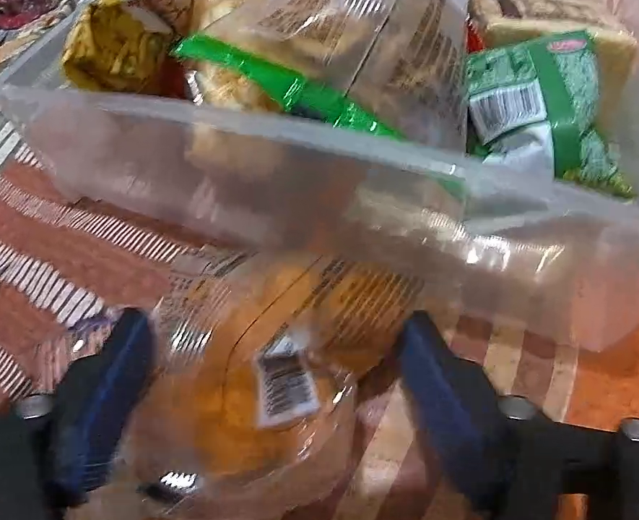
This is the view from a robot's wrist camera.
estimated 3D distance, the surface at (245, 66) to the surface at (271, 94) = 0.4 inches
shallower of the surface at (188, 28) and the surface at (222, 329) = The surface at (222, 329)
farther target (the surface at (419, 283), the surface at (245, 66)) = The surface at (419, 283)
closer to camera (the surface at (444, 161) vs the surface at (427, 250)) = The surface at (444, 161)
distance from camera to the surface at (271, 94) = 4.1 inches
